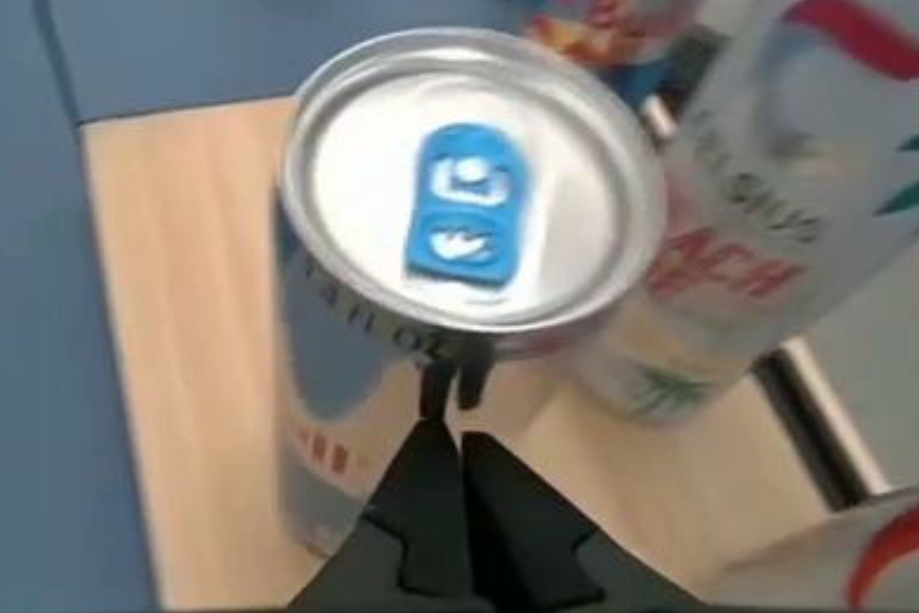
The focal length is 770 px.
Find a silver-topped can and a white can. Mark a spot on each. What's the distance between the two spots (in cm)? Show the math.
Silver-topped can: at (467, 213), depth ≈ 10.0 cm
White can: at (913, 60), depth ≈ 11.9 cm
Offset in the image plane ≈ 7.7 cm
Depth offset = 11.9 - 10.0 = 1.9 cm
Distance = sqrt(offset in the image plane^2 + depth offset^2) = sqrt(7.7^2 + 1.9^2) = 7.9 cm
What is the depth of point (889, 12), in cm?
11.7
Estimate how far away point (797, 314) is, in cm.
17.8
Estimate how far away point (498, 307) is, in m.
0.10
